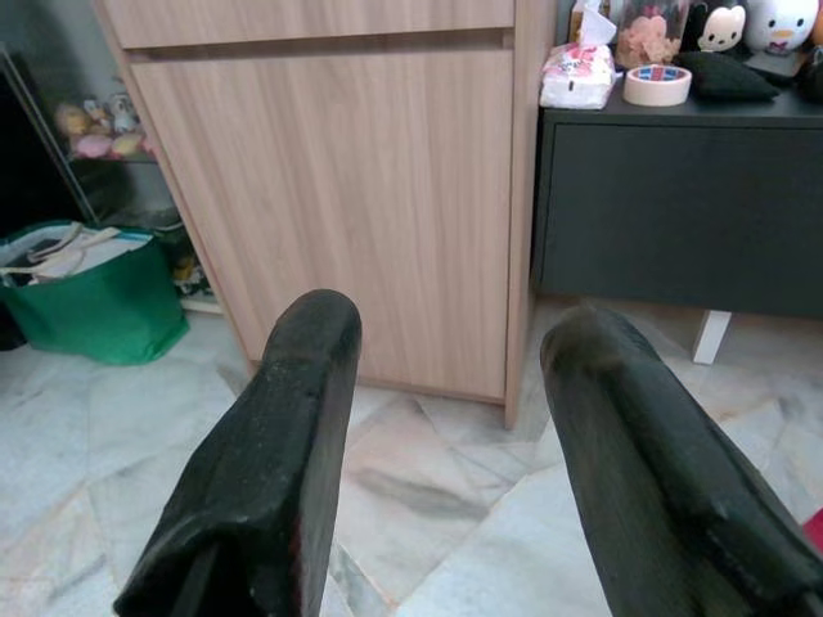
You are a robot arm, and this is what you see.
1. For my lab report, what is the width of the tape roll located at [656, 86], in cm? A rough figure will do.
9
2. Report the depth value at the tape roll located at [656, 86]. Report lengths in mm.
731
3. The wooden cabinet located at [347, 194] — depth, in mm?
743
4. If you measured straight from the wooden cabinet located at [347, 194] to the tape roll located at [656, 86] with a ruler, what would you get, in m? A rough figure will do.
0.47
